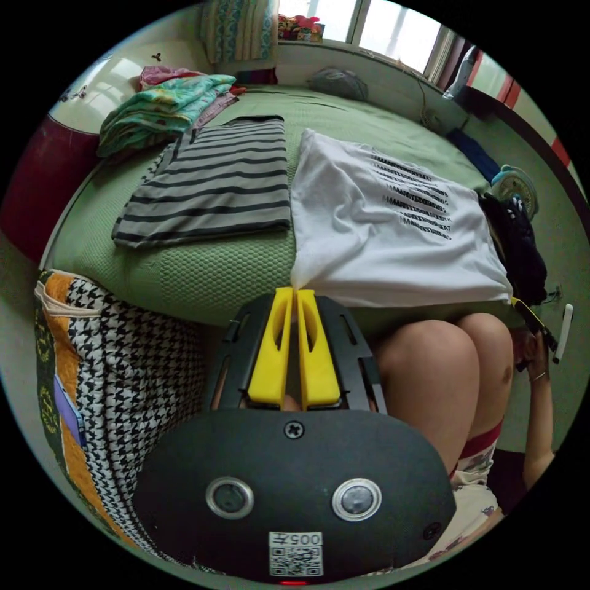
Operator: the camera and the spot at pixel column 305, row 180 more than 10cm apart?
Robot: yes
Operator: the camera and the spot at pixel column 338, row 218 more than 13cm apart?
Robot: yes
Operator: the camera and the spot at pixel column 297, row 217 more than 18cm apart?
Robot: yes
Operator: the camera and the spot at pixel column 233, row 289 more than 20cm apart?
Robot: yes
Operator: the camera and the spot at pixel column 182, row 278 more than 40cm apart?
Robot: no
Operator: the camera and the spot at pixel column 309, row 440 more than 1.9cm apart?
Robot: yes
